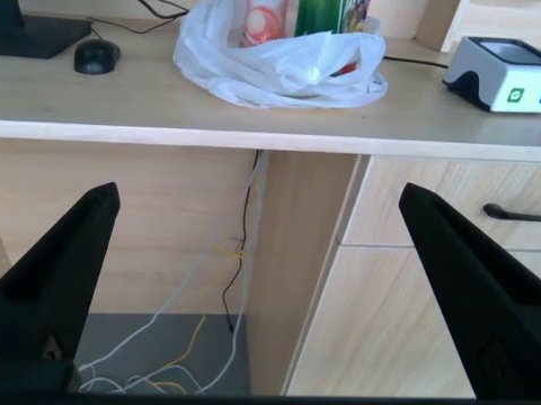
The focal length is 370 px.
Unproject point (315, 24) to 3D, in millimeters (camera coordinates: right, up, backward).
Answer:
(49, 199, -421)

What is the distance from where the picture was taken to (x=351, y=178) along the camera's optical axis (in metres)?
0.439

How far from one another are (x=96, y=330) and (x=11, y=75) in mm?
973

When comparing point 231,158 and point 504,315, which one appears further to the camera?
point 231,158

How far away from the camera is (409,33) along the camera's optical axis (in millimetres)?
832

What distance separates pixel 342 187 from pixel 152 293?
3.041 ft

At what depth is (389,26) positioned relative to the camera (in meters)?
0.817

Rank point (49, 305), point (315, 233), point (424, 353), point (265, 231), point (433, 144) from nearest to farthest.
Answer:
1. point (49, 305)
2. point (433, 144)
3. point (315, 233)
4. point (424, 353)
5. point (265, 231)

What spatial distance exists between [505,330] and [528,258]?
55.0 cm

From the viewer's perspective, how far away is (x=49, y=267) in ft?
0.277

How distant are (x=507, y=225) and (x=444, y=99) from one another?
0.183 m

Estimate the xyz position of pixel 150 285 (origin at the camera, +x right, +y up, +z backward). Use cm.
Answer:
(-39.0, -27.2, -116.4)

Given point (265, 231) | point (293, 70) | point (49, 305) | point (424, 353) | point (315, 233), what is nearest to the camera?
point (49, 305)

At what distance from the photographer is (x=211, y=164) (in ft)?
3.016

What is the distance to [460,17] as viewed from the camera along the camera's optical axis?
723mm

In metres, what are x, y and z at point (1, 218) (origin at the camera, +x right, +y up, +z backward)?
(-0.740, -0.045, -0.946)

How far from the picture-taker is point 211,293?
1210 mm

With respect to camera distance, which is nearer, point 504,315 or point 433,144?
point 504,315

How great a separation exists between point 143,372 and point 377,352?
769mm

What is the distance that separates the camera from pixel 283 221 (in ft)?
2.424

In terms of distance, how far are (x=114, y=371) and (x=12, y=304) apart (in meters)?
1.201

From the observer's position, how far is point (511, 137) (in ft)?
1.424

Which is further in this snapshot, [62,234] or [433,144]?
[433,144]
